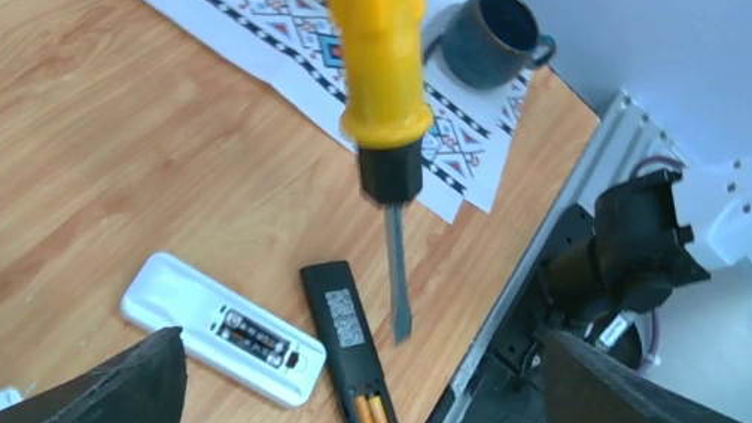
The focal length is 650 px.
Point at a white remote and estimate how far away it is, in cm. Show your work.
Position in the image: (237, 337)
Opposite edges: (135, 279), (316, 381)
Size in the image = √((316 − 135)² + (381 − 279)²) = 208 px
True size ≈ 13.1 cm
Distance = focal length × true size / size in the image = 650 × 13.1 / 208 = 40.9 cm
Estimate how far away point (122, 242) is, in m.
0.415
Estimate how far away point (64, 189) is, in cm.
41.1
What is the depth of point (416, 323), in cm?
49.7
